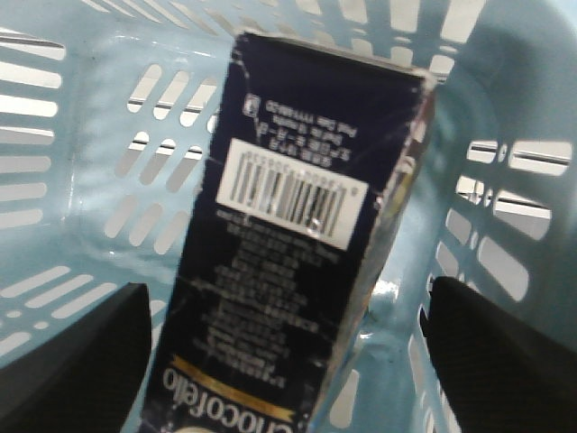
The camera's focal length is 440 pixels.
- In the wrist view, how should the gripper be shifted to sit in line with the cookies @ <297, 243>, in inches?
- Slide 0.1 inches right and 1.1 inches up.
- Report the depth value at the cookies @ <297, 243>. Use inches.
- About 3.9 inches from the camera.
